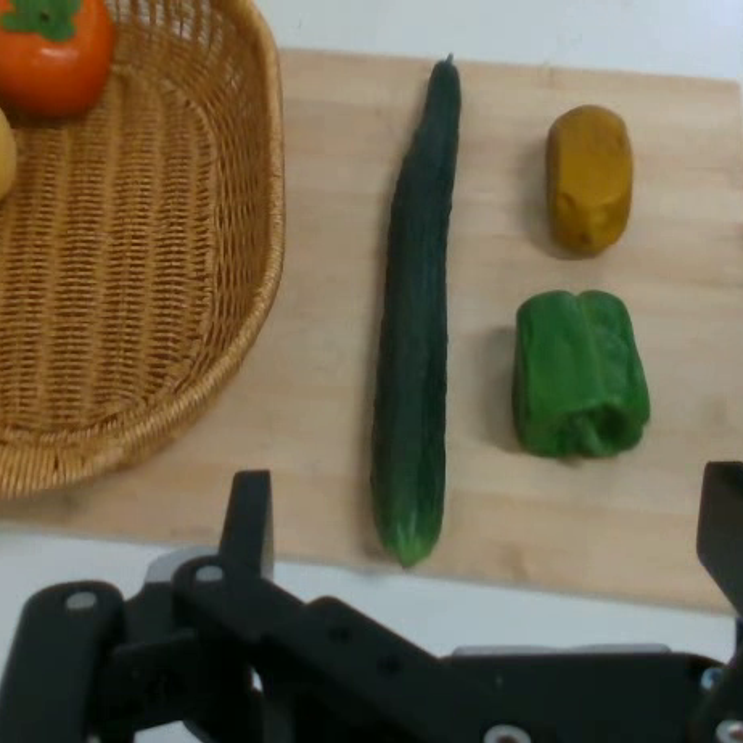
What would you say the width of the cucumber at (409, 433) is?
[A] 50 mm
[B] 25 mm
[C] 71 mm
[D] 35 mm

D

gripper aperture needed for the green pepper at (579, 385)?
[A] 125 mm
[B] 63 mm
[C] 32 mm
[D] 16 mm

B

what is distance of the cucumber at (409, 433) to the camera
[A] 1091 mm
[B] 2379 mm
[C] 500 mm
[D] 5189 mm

C

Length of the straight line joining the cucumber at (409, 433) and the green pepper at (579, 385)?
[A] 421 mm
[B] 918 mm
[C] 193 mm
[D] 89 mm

D

